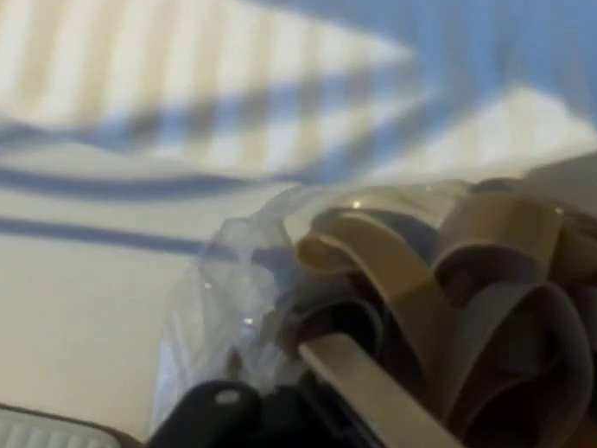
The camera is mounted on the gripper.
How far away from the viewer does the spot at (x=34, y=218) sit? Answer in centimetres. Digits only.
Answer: 15.8
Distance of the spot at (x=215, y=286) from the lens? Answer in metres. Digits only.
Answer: 0.166
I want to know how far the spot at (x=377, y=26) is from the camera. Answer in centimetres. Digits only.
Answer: 10.0
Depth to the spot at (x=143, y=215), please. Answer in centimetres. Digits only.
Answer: 15.4
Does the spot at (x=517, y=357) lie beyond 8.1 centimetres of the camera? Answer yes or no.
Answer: Yes
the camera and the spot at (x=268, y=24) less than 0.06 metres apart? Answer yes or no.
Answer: No
